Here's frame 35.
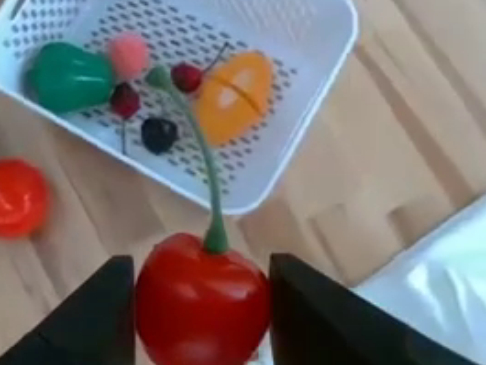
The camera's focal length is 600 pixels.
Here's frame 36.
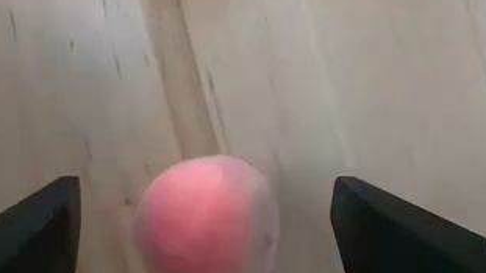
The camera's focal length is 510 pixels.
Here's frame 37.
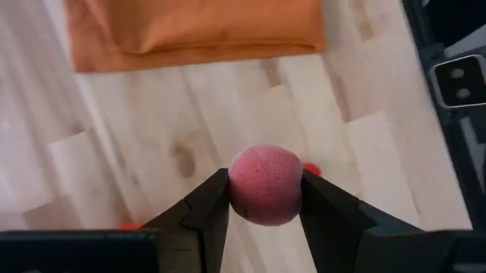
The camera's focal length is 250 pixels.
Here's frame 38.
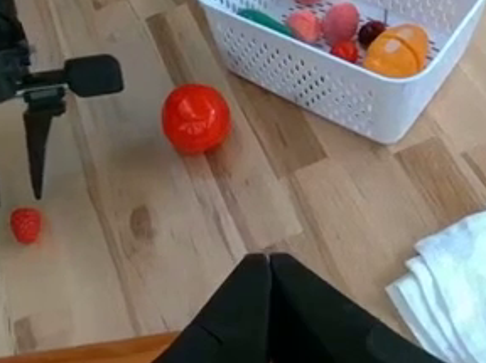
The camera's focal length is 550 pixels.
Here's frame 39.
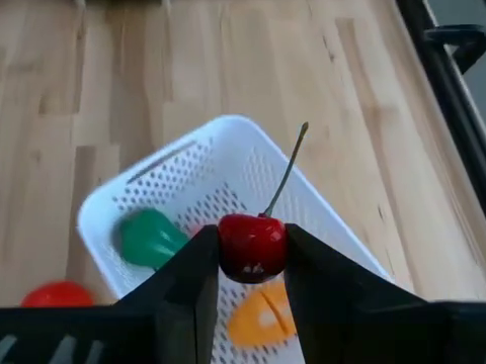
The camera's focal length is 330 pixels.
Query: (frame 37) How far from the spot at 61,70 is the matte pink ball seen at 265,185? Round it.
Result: 23 cm
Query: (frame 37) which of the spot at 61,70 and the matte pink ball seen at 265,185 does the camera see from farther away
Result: the spot at 61,70
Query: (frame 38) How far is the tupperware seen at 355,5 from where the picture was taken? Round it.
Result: 50 cm
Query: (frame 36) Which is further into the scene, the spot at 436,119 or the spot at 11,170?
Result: the spot at 436,119
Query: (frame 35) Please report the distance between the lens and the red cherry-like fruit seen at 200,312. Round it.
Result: 10 cm
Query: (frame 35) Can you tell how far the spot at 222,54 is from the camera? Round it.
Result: 43 cm
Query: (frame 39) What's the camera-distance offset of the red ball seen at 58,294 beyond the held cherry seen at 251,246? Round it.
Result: 14 cm
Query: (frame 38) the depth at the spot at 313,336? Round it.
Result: 7 cm
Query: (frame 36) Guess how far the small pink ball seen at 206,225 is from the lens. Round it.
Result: 11 cm
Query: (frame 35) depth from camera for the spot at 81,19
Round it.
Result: 43 cm
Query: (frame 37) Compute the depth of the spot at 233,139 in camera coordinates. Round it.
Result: 23 cm
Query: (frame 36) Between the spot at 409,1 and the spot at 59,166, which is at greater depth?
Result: the spot at 409,1
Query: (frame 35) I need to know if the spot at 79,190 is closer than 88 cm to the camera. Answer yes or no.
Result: yes
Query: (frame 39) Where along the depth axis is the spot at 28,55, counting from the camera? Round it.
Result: 36 cm
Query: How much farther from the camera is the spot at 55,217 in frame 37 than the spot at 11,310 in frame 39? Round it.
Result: 19 cm
